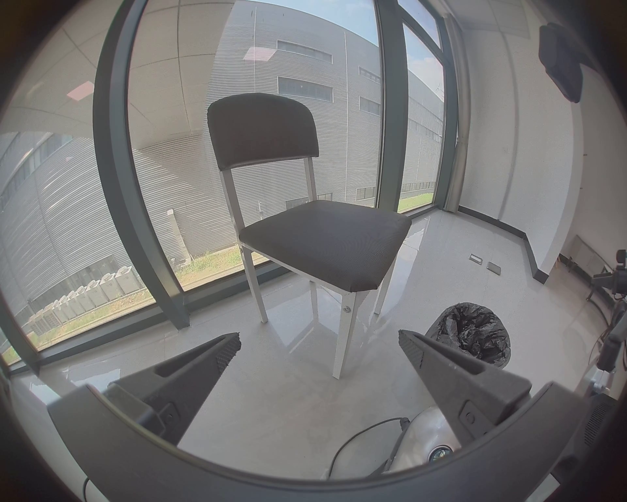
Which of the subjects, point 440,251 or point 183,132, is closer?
point 183,132

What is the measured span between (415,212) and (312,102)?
1.57m

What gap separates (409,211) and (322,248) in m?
1.78

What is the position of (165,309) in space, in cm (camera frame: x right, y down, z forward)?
(-60.0, 23.3, 53.1)

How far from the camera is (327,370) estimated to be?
19.52 inches

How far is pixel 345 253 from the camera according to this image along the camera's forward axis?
0.30 metres

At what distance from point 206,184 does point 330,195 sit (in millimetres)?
691

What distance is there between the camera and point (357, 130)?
2.950ft

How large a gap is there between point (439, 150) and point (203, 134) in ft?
8.06

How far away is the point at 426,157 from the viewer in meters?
1.51

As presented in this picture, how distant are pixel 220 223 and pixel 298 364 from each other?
671 mm

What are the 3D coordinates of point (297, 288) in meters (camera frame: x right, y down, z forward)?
(-0.078, 0.183, 0.841)

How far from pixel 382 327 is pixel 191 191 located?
0.97 metres

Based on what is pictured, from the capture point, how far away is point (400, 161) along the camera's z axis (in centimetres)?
100.1

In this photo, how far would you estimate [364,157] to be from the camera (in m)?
1.03

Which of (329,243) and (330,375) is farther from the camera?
(330,375)

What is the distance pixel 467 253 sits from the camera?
1071 mm

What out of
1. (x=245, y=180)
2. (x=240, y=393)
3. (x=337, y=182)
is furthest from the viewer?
(x=337, y=182)

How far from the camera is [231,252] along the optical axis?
2.644 ft

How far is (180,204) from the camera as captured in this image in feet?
1.88

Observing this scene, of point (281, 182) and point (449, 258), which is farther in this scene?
point (449, 258)

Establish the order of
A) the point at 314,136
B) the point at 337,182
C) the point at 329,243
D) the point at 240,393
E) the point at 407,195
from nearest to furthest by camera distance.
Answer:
the point at 329,243 → the point at 240,393 → the point at 314,136 → the point at 337,182 → the point at 407,195

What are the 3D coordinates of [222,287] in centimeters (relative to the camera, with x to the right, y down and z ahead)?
(-43.8, 17.3, 75.2)
